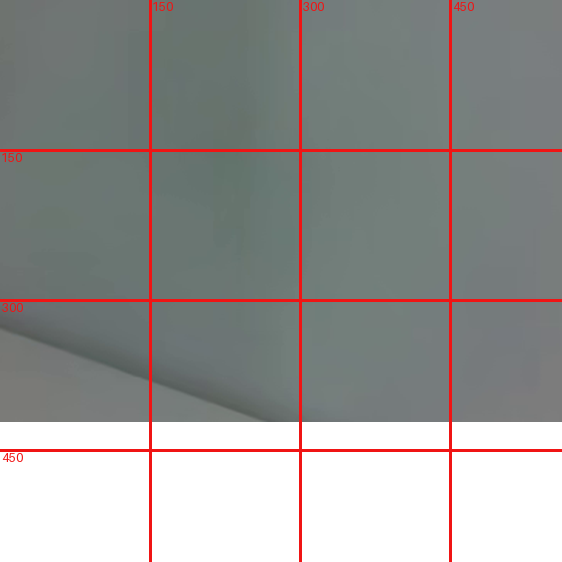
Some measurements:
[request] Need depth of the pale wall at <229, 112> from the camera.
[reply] about 38.8cm
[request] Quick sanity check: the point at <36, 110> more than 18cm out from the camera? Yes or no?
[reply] yes
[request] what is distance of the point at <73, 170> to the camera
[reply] about 43.5cm
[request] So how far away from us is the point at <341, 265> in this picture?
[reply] about 39.4cm
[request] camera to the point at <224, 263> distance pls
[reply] about 41.9cm
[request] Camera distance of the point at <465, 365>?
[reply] about 38.8cm
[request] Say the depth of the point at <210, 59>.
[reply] about 38.3cm
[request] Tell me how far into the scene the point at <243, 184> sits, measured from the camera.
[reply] about 39.9cm
